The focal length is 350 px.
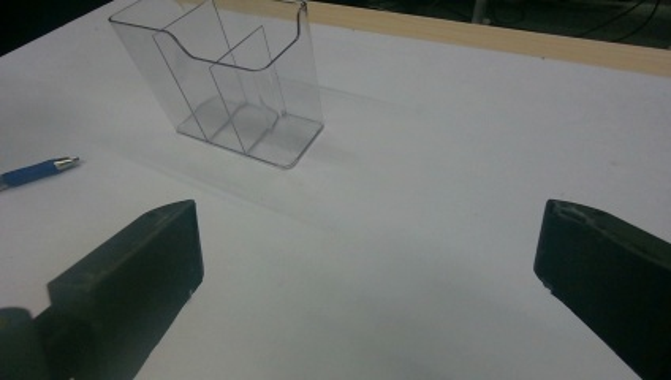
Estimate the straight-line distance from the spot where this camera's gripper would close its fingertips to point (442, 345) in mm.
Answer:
107

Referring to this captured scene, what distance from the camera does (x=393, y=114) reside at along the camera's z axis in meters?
0.295

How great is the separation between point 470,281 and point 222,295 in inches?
5.71

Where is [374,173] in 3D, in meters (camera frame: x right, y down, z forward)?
(0.029, -0.012, 0.255)

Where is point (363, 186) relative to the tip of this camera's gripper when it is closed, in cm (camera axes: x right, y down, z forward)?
(1.1, -0.9, 13.6)

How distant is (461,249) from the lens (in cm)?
20.9

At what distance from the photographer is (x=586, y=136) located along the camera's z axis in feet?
0.844

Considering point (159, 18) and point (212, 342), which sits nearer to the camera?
point (212, 342)

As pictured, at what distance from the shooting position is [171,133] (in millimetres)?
310

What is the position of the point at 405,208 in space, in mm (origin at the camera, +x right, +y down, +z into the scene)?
(48, 13, 232)

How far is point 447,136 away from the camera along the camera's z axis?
0.272 m

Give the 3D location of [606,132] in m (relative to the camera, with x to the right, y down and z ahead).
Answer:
(0.206, -0.043, 0.258)

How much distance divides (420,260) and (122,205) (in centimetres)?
21.9

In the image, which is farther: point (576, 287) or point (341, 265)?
point (341, 265)

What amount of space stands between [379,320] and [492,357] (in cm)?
5.8

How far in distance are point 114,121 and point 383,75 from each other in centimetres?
26.5

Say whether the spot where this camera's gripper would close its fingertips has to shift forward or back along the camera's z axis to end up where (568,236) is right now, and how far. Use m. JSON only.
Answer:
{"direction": "back", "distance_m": 0.034}

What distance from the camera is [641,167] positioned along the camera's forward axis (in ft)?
0.771

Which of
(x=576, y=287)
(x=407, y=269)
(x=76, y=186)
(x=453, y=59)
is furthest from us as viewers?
(x=453, y=59)

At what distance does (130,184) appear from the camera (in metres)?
0.272

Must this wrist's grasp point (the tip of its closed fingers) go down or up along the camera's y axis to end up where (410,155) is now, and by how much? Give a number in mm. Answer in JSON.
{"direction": "up", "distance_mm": 32}

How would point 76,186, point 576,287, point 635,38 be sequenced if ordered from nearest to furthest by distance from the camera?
point 576,287, point 76,186, point 635,38

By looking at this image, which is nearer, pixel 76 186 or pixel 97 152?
pixel 76 186

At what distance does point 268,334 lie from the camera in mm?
187

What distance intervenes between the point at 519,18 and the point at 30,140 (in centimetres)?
184.0

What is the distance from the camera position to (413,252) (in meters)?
0.211

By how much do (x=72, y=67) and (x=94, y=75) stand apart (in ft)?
0.155
